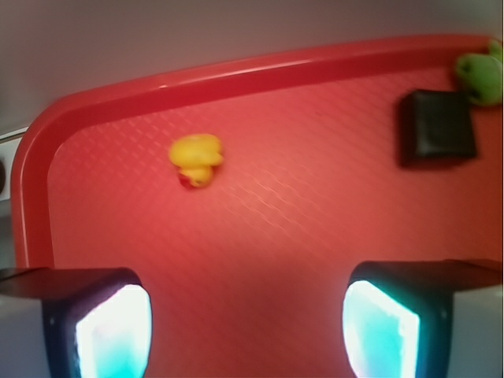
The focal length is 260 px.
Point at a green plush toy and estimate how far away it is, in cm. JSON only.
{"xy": [480, 75], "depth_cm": 15.5}
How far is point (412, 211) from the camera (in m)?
0.17
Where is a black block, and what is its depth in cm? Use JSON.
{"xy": [437, 126], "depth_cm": 14.9}
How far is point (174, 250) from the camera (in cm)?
16.9
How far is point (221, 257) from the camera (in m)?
0.17
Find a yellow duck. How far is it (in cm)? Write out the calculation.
Location: (196, 158)
Endpoints: (170, 161), (223, 161)
Size in the image = 223 − 170 = 53 px
Physical size ≈ 3.1 cm
Depth = focal length × physical size ÷ size in the image = 260 × 3.1 ÷ 53 = 15.2 cm
